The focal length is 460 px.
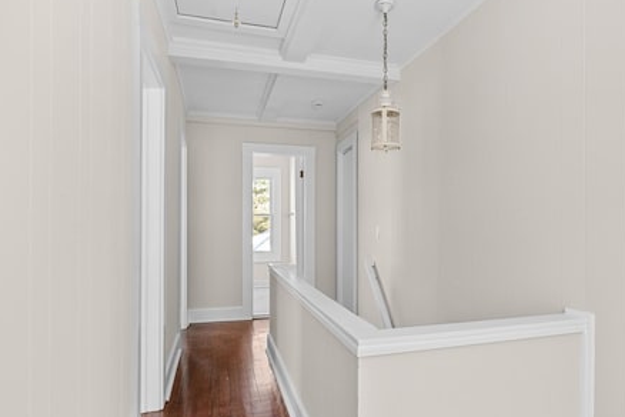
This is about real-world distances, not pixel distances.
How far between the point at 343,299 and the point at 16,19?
16.3ft

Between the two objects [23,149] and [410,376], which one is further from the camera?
[410,376]

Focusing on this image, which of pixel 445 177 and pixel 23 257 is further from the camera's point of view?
pixel 445 177

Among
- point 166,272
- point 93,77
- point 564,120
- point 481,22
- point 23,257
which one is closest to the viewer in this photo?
point 23,257

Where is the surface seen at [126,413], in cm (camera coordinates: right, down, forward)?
(-70, 79, 186)

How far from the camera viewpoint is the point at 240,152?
560cm

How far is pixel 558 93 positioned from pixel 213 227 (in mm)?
4311

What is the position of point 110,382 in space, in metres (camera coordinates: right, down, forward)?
(-0.67, 0.58, 1.64)

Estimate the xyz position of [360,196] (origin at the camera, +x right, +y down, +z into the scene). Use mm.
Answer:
(502, -121, 4707)

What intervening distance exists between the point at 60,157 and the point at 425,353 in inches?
47.7

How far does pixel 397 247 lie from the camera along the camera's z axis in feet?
12.0

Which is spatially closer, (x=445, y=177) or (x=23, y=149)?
(x=23, y=149)

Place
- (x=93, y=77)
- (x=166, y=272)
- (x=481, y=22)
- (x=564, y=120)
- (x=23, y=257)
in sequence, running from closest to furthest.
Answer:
(x=23, y=257), (x=93, y=77), (x=564, y=120), (x=481, y=22), (x=166, y=272)

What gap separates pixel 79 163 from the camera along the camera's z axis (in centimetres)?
129

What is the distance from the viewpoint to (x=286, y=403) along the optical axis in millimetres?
2822

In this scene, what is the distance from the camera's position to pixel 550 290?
1.89 m

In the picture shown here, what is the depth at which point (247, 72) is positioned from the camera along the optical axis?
3863 millimetres

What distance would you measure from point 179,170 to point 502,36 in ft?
9.65

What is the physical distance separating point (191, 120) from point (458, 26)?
3.55 metres

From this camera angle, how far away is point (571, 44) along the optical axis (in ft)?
5.95

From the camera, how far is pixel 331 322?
181cm

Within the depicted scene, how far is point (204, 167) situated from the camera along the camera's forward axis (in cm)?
552

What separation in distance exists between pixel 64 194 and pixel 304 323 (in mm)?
1470
